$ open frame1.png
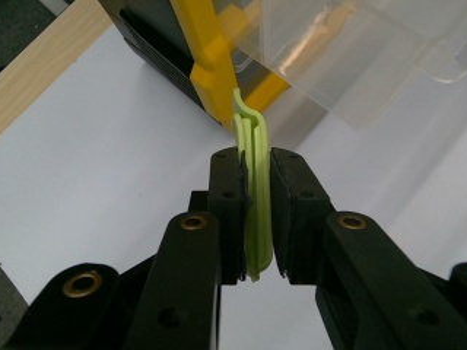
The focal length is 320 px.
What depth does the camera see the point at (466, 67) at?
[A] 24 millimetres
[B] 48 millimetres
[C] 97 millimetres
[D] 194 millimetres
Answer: [C]
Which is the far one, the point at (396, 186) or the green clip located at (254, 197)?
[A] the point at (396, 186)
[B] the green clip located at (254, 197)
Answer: [A]
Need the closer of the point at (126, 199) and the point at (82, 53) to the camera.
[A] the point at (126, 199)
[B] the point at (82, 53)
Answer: [A]
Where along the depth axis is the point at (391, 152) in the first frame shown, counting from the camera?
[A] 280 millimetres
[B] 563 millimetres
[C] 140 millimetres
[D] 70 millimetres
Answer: [A]
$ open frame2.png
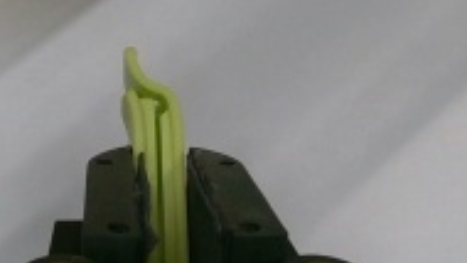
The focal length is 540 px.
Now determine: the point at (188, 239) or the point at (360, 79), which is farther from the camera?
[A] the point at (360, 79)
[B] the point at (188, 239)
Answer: [A]
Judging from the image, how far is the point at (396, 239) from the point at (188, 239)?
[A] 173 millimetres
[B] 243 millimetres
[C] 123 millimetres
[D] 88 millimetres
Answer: [D]
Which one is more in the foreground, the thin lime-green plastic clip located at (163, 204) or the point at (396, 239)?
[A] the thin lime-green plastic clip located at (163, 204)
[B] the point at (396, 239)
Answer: [A]
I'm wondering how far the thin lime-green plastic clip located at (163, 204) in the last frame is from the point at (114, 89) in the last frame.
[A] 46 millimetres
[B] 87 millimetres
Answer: [B]
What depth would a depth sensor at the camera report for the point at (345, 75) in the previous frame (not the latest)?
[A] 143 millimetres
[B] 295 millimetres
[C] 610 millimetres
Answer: [A]
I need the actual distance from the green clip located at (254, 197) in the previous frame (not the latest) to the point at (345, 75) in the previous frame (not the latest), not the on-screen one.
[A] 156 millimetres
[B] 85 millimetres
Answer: [B]
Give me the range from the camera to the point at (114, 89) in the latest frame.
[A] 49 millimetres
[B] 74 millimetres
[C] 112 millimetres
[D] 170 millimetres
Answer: [D]
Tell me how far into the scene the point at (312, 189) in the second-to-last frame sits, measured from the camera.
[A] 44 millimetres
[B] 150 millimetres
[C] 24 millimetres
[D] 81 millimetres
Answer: [D]
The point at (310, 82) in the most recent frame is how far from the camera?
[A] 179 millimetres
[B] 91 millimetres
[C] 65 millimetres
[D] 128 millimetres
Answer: [A]
